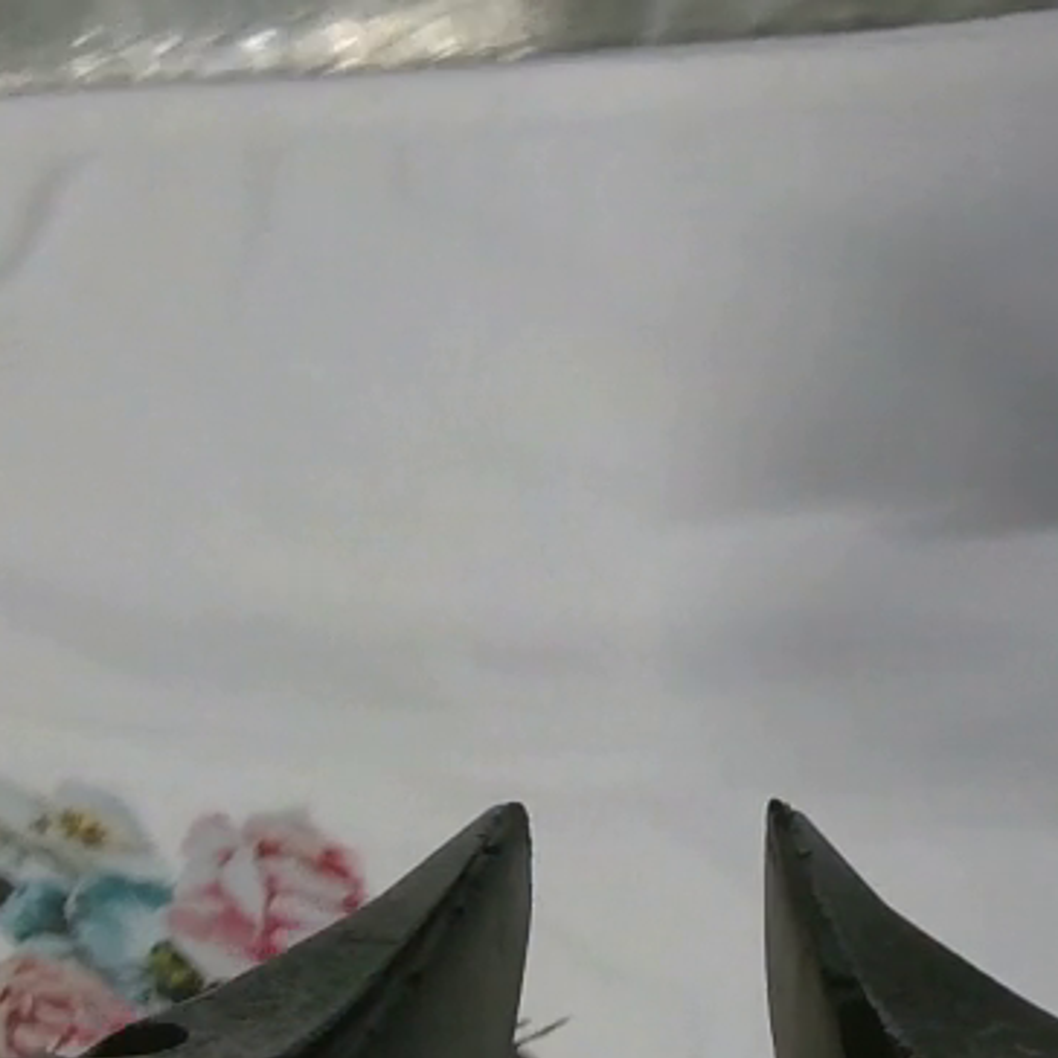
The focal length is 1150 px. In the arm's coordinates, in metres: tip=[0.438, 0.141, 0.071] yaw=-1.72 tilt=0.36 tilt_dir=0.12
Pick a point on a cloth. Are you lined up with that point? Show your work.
Cloth: pixel (1012, 443)
Where the gripper would land: (685, 647)
Gap right in the picture ≈ 0.049 m
Gap up in the picture ≈ 0.037 m
Picture right, in the arm's axes = (cos(yaw), sin(yaw)) = (cos(-1.72), sin(-1.72)) = (-0.149, -0.989)
Picture up, in the arm's axes = (-sin(yaw), cos(yaw)) = (0.989, -0.149)
Move = gap right × picture right + gap up × picture up = 0.049 × (-0.149, -0.989) + 0.037 × (0.989, -0.149) = (0.029, -0.054) m
Target = tip + move = (0.438, 0.141) + (0.029, -0.054) = (0.467, 0.087) m
Distance to move = √(0.029² + (-0.054)²) = 0.061 m
Lined up (within 0.02 m)? 0.061 ≥ 0.02, so no
